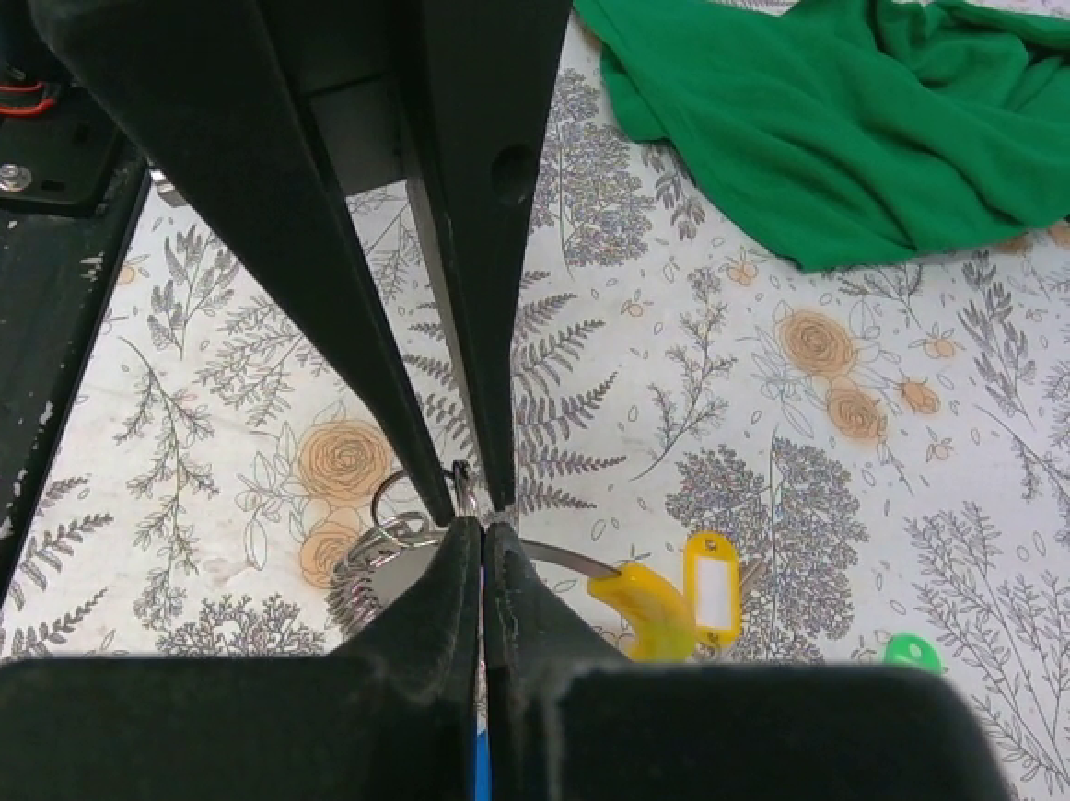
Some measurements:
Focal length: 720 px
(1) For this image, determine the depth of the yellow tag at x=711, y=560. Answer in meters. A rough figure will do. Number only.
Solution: 0.29
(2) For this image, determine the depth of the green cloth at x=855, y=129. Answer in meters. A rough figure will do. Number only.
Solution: 0.37
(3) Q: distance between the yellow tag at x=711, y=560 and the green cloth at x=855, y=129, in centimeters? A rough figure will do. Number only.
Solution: 25
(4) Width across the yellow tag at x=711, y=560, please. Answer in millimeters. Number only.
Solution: 21
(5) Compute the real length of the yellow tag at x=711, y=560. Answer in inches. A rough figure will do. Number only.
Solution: 2
